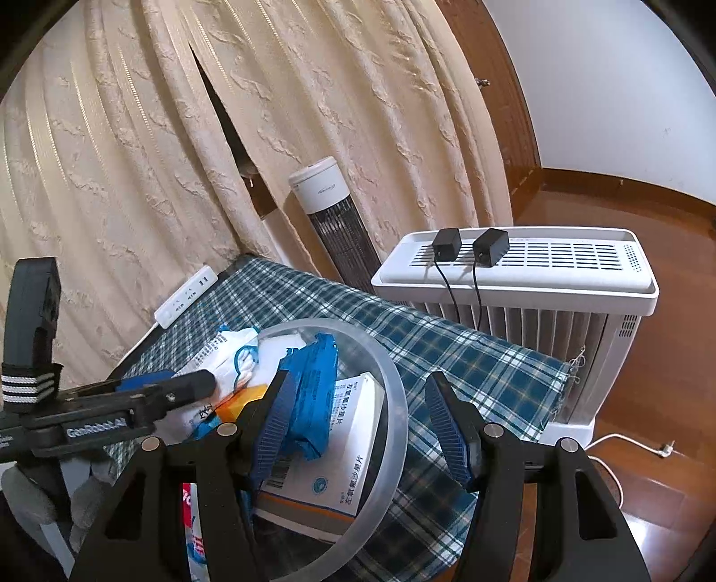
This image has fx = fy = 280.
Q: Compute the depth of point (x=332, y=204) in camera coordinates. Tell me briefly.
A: Depth: 22.9 in.
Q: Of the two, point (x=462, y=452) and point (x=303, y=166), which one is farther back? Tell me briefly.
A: Point (x=303, y=166), I'd say.
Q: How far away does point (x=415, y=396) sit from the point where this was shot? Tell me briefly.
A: Depth: 6.7 in.
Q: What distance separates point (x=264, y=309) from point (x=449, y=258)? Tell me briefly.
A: I'd say 13.3 in.
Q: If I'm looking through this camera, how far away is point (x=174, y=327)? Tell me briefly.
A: Estimated at 19.7 in.
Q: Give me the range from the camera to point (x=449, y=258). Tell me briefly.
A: I'd say 19.3 in.
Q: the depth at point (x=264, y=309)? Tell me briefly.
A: Roughly 14.1 in from the viewpoint.
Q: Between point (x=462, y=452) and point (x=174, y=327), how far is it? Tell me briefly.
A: My estimate is 24.0 in.
